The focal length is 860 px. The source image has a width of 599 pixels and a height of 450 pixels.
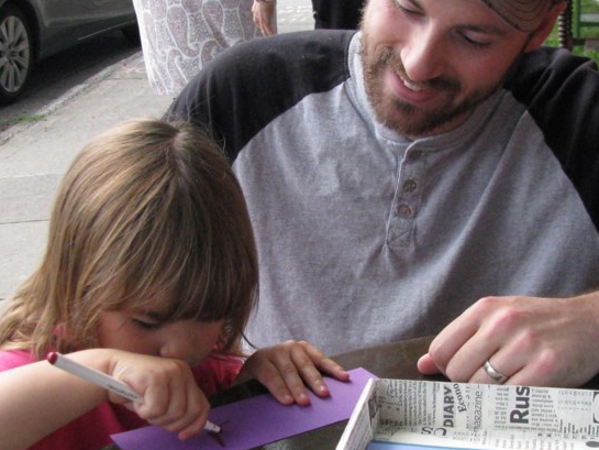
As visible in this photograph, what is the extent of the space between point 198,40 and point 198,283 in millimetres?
1669

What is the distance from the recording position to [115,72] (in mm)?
7293

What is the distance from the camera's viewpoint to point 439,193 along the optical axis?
152cm

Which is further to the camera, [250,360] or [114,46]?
[114,46]

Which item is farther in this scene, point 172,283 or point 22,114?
point 22,114

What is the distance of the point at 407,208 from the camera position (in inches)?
59.9

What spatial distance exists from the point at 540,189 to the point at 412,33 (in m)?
0.38

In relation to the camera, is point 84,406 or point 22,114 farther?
point 22,114

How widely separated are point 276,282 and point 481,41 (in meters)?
0.56

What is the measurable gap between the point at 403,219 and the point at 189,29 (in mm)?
1456

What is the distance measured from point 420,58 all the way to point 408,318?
1.49 ft

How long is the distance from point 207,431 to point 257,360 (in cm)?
16

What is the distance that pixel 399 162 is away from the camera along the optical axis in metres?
1.52

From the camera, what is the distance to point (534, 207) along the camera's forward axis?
153 cm

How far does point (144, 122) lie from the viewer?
1392 millimetres

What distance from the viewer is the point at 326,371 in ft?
3.88

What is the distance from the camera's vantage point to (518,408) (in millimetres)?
954

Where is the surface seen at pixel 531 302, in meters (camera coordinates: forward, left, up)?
(1.18, -0.32, -0.11)

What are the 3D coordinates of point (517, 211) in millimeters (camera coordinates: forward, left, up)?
(1537, -396, 24)

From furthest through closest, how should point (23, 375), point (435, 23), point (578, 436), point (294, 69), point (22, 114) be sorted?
point (22, 114) > point (294, 69) > point (435, 23) > point (23, 375) > point (578, 436)

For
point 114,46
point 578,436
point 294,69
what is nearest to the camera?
point 578,436

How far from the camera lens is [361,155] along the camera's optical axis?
155 centimetres

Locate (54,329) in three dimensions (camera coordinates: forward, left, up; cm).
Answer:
(129, 35, -15)
